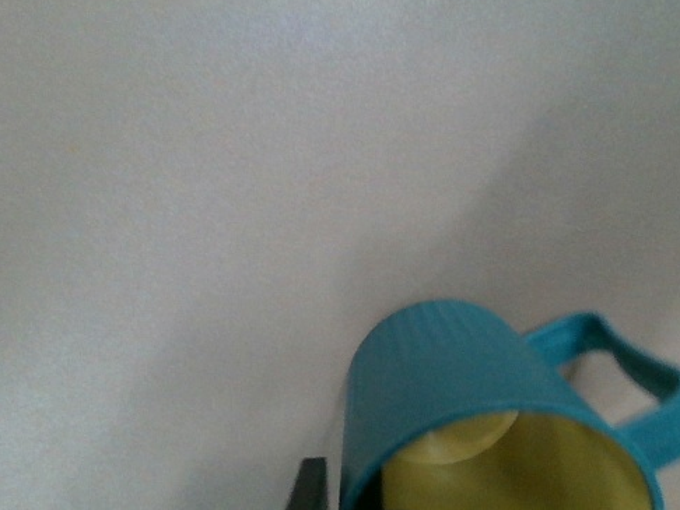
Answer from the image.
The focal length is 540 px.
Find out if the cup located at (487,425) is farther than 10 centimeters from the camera Yes.
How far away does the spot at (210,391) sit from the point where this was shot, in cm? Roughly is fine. I'd say 22 centimeters.
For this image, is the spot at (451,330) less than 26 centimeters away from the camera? Yes.
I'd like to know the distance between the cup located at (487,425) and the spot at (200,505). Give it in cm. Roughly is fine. Estimated: 13 centimeters.
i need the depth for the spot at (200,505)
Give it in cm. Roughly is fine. Depth: 23 centimeters.
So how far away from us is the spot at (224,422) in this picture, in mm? Estimated at 221 millimeters.
